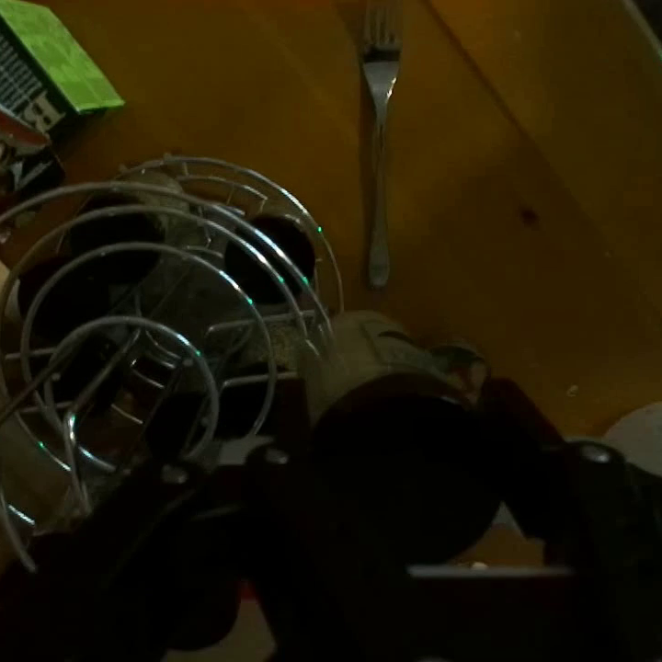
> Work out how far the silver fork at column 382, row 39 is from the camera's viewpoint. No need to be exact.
Approx. 385 mm.
